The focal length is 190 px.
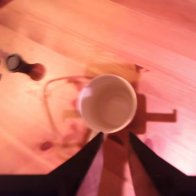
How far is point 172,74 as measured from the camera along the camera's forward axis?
1.027 ft

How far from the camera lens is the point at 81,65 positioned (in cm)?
36.7

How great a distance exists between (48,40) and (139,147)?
35.2cm

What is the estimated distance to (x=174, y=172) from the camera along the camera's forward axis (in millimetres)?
78

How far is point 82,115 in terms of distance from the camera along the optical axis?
26.5 cm

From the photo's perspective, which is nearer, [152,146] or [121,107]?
[152,146]

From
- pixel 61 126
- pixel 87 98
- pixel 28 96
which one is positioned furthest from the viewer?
pixel 28 96

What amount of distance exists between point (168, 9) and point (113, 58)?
133 millimetres

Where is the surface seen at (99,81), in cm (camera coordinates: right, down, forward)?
(0.3, -2.4, 27.7)

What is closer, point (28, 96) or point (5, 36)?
point (28, 96)

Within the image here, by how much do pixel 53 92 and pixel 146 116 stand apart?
18.6 cm

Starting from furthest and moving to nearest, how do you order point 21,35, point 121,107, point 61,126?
1. point 21,35
2. point 61,126
3. point 121,107

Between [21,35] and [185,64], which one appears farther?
[21,35]

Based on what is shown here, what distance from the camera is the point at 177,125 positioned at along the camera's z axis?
29.9 centimetres

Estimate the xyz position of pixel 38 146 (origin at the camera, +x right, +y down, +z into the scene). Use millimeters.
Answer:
(-113, 93, 366)

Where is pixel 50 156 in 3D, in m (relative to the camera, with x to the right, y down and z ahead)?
(-0.088, 0.109, 0.356)

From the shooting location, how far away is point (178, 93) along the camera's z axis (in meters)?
0.31

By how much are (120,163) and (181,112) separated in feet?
0.44

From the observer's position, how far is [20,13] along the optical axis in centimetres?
43.0

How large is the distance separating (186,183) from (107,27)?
1.147ft

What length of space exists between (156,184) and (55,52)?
35.8 cm

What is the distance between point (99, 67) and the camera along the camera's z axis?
355mm

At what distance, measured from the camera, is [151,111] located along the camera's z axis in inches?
12.38
